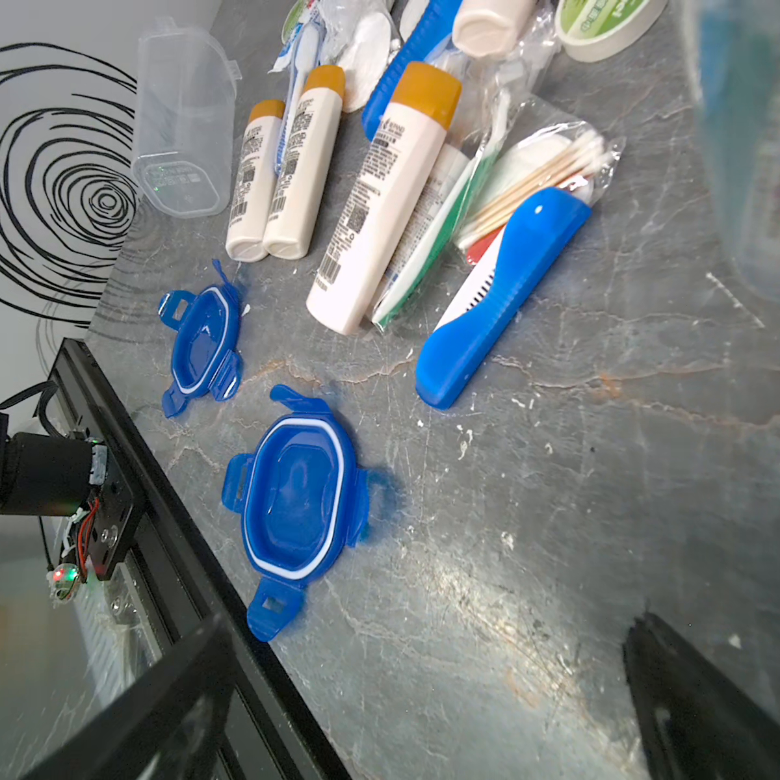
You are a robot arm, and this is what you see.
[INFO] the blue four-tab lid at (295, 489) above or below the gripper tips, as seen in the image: above
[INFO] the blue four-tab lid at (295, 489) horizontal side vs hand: left
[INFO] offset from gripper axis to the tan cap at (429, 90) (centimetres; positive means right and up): (-0.3, 11.1)
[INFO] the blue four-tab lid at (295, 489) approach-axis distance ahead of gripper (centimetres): 12.7
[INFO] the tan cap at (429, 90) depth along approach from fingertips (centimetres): 16.1
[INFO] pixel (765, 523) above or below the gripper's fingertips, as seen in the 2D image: above
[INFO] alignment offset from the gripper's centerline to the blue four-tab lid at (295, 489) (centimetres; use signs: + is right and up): (-7.6, -6.4)
